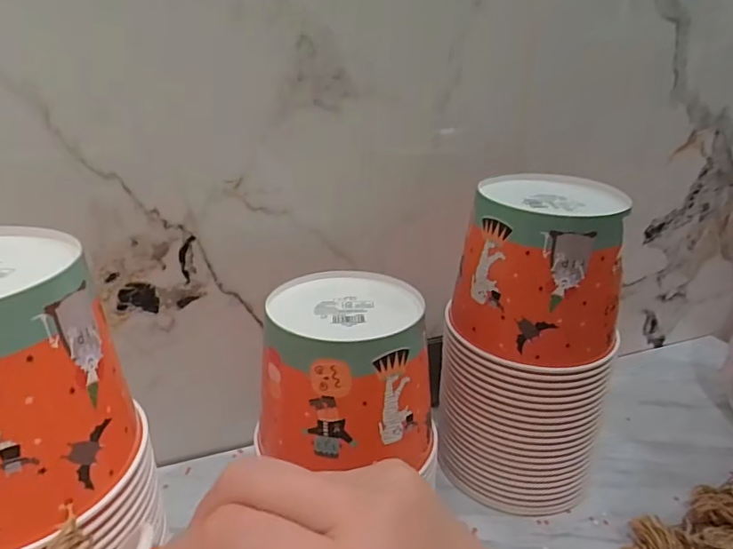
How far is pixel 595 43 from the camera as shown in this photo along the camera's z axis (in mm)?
715

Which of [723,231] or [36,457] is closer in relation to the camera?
[36,457]

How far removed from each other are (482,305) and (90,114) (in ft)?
1.210

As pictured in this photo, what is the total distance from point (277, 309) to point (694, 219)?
0.637 m

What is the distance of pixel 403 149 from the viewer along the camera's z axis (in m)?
0.545

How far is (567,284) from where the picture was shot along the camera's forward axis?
1.401 ft

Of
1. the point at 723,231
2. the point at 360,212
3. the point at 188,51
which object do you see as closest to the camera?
the point at 188,51

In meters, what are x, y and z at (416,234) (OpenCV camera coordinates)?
(0.056, -0.044, 0.585)

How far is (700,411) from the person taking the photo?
0.671m

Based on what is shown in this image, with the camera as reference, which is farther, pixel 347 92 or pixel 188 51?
pixel 347 92

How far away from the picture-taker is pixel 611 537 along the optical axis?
1.615ft

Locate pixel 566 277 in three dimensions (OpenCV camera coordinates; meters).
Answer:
(0.161, 0.003, 0.424)

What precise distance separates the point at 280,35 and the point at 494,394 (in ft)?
1.226

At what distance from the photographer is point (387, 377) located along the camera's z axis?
15.51 inches

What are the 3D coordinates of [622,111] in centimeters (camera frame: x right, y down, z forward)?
(34.1, -21.7, 70.1)

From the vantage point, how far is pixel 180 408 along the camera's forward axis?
1.799 feet

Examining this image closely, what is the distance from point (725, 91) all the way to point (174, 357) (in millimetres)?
769

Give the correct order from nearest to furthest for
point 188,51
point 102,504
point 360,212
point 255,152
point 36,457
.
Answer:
point 36,457
point 102,504
point 188,51
point 255,152
point 360,212

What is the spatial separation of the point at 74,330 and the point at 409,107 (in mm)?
367

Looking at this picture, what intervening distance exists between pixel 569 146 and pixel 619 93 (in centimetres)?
10.4

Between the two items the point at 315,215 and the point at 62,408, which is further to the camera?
the point at 315,215

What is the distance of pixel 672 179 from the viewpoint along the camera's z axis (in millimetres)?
706

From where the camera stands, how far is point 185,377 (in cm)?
54.4
